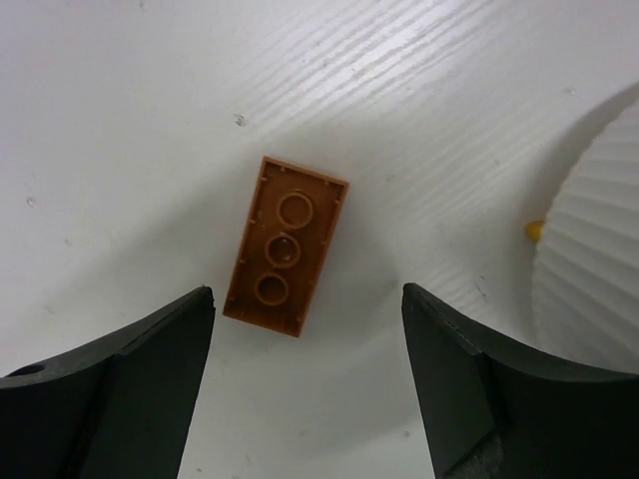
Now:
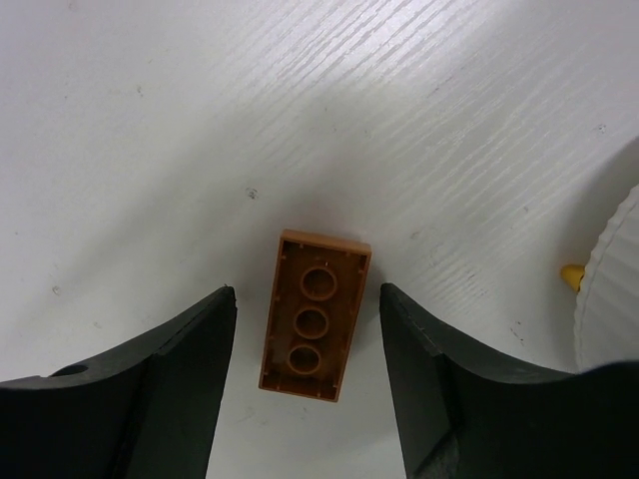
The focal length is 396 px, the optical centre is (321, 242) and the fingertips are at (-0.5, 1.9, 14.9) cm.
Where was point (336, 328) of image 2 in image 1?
[307, 258]
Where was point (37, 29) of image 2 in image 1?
out of view
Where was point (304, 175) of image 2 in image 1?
[291, 106]
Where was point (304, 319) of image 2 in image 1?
[275, 247]
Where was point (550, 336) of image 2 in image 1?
[511, 293]
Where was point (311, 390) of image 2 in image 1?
[275, 321]
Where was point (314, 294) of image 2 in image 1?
[289, 221]
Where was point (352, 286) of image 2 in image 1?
[327, 216]
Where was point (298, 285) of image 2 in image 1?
[274, 210]
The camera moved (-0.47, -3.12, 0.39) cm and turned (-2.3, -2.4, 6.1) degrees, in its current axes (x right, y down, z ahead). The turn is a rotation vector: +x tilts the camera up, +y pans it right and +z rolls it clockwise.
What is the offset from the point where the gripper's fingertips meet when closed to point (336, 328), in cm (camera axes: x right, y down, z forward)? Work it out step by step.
Match in image 1: (307, 258)
Lens distortion: small
With the camera's turn undone = (307, 258) rotated by (2.3, 2.4, -6.1) degrees = (325, 243)
Shift in y = 243 - 328 = -85 px
Pixels from centre = 243 - 242 = 1 px
Depth = (focal length * move down - pixels from centre * move ahead) / shift = (396 * (-3.12) - 1 * 0.39) / (-85) = (-1235.52 - 0.39) / (-85) = -1235.91 / (-85) = 14.5 cm
Right of the camera = (x - centre x) * depth / focal length = (336 - 321) * 14.5 / 396 = 0.5 cm
Down from the camera = (y - centre y) * depth / focal length = (328 - 242) * 14.5 / 396 = 3.1 cm
From the fingertips = (right, down, depth) - fingertips = (0.5, 3.1, 14.5) - (-0.5, 1.9, 14.9) = (1.0, 1.2, -0.4) cm
If I closed now, would that point be between the fingertips? yes
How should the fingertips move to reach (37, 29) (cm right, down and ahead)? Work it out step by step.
Match in image 1: out of view, so can't triangulate
Depth ≈ 13.2 cm
Right of the camera ≈ -9.6 cm
Down from the camera ≈ -7.2 cm
From the fingertips = (right, down, depth) - fingertips = (-9.6, -7.2, 13.2) - (-0.5, 1.9, 14.9) = (-9.1, -9.1, -1.7) cm
If I closed now, would that point be between the fingertips? no
